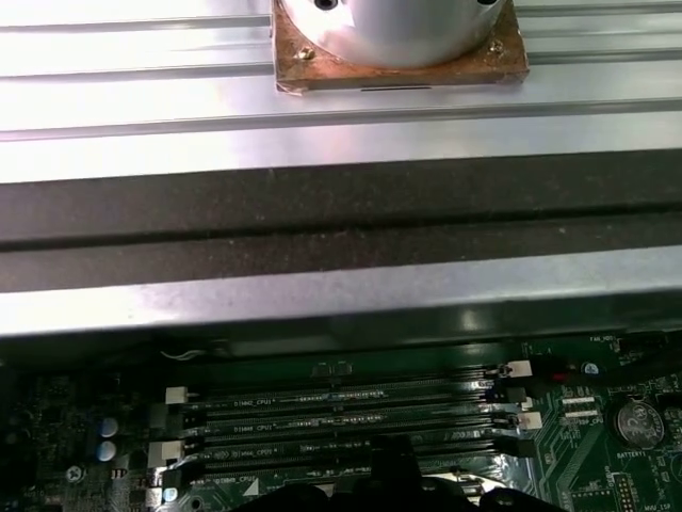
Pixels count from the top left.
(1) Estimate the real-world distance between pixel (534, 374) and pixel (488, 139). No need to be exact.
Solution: 15 cm
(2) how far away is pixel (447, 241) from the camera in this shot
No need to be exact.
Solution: 5 cm
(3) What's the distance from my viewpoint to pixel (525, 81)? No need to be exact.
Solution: 27 cm
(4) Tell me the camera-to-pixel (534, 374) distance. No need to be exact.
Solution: 17 cm
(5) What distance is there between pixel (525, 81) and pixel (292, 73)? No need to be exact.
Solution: 15 cm
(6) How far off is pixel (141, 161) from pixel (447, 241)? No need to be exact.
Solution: 24 cm
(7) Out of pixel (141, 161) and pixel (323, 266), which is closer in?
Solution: Pixel (323, 266)
